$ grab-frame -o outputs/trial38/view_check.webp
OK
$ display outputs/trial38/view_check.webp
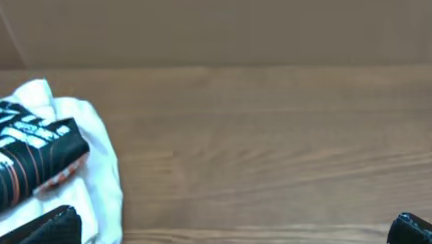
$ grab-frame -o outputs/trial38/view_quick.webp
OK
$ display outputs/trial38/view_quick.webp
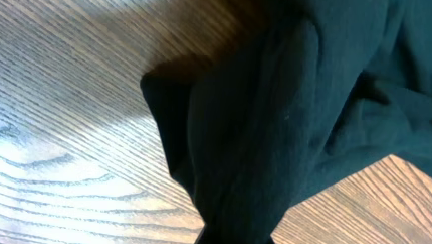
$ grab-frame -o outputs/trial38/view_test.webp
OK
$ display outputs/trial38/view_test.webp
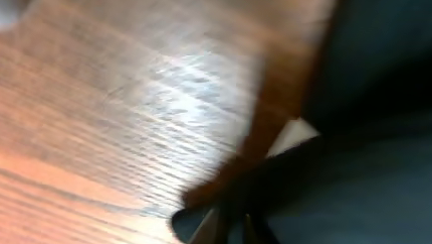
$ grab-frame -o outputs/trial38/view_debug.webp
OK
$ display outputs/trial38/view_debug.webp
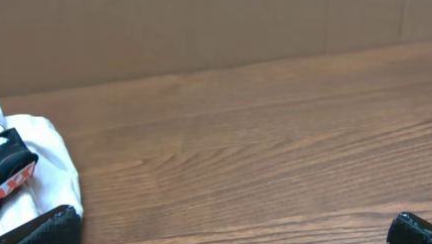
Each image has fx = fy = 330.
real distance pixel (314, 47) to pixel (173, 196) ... 41 cm
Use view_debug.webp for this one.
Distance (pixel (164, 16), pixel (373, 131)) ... 39 cm
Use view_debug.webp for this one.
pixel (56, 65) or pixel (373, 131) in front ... pixel (373, 131)
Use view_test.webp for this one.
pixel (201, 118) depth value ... 10 cm
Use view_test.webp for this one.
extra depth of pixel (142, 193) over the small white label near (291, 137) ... 3 cm
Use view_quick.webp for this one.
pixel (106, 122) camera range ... 23 cm
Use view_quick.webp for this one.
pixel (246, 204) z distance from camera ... 9 cm
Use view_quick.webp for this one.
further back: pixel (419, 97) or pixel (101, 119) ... pixel (419, 97)
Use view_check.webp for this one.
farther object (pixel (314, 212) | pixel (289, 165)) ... pixel (289, 165)
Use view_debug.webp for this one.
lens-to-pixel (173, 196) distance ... 35 cm
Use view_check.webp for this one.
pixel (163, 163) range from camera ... 43 cm
